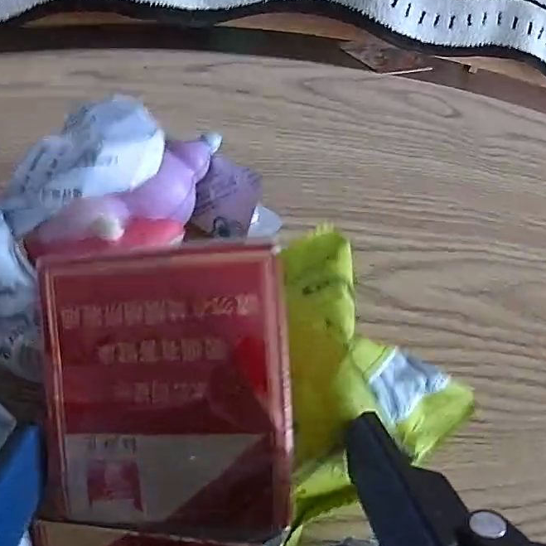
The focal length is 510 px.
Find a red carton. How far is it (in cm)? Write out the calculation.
Pixel: (166, 348)
Edges: (163, 249), (167, 531)
Apparent span = √((167 − 163)² + (531 − 249)²) = 282 px
Real span ≈ 6.1 cm
Distance from the camera = focal length × real span / apparent span = 510 × 6.1 / 282 = 11.0 cm
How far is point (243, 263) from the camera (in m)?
0.105
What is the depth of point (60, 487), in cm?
10.9
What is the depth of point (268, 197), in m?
0.234
